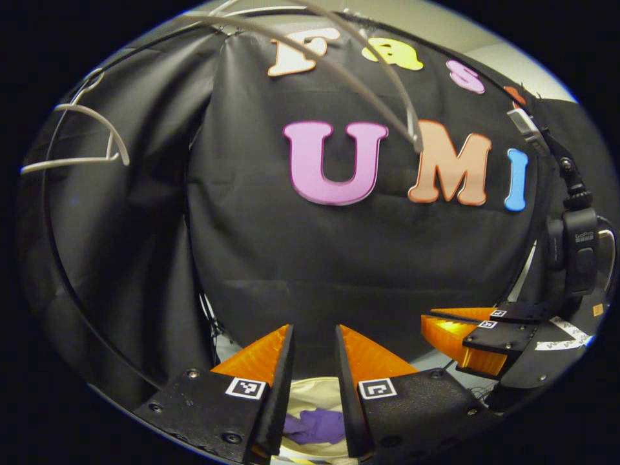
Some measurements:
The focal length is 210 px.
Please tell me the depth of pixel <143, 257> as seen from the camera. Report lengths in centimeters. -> 39.7 cm
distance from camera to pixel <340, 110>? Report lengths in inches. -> 19.4 in
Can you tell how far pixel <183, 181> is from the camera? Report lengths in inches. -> 20.7 in
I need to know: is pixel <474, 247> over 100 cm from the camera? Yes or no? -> no
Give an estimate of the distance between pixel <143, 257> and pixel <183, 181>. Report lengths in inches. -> 11.1 in
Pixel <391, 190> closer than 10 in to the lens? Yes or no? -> no
